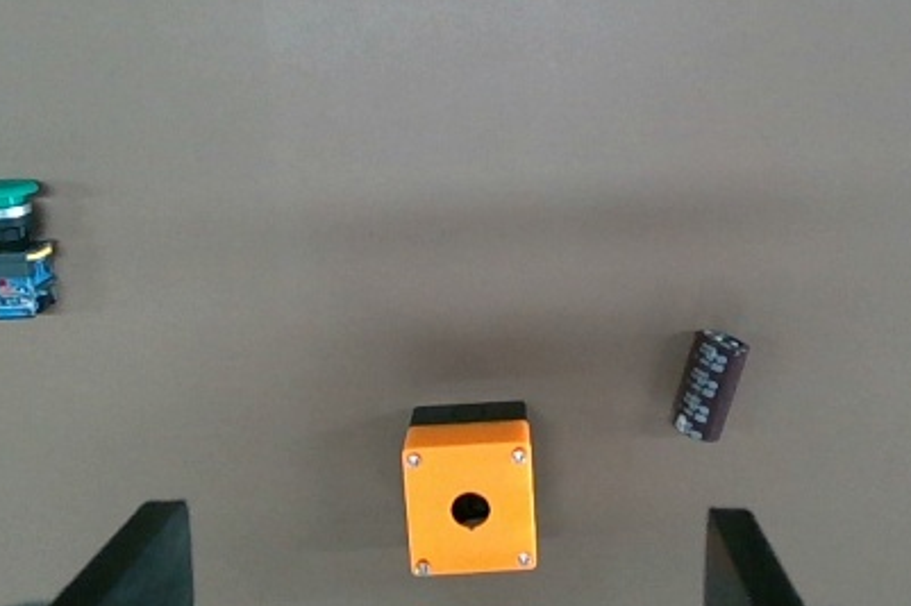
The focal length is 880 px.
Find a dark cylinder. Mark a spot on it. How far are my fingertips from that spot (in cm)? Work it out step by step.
Where the fingertips would meet: pixel (456, 529), depth ≈ 16.4 cm
Dark cylinder: pixel (709, 384), depth ≈ 52.3 cm
Forward = object depth - fingertip depth = 52.3 - 16.4 = 35.9 cm
Right of the fingertips ≈ 12.7 cm
Down from the fingertips ≈ 4.4 cm
Distance = sqrt(forward^2 + right^2 + down^2) = sqrt(35.9^2 + 12.7^2 + 4.4^2) = 38.3 cm
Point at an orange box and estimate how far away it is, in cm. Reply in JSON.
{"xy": [469, 495], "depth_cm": 51.1}
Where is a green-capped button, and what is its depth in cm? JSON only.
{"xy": [1, 248], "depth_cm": 50.1}
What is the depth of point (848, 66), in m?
0.52
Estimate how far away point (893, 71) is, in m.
0.52
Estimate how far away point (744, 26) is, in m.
0.51
